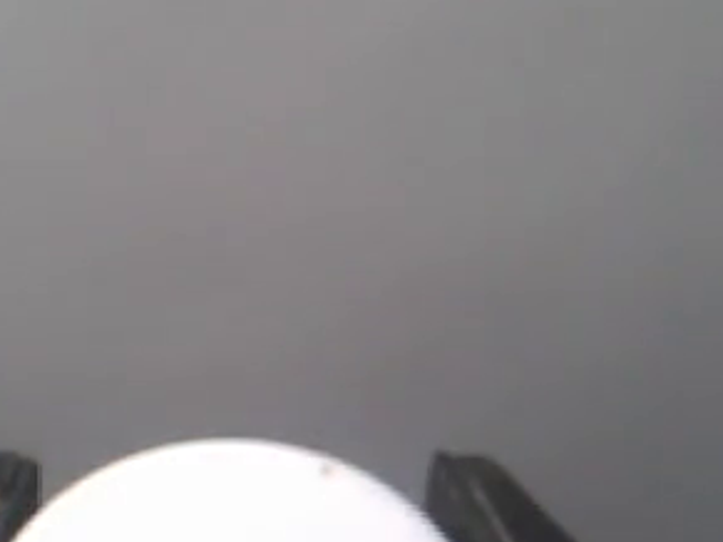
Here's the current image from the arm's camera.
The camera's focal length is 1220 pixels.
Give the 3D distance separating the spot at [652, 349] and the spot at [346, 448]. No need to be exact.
7 inches.

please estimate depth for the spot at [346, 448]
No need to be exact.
27 inches.

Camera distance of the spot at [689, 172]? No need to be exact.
25 inches.

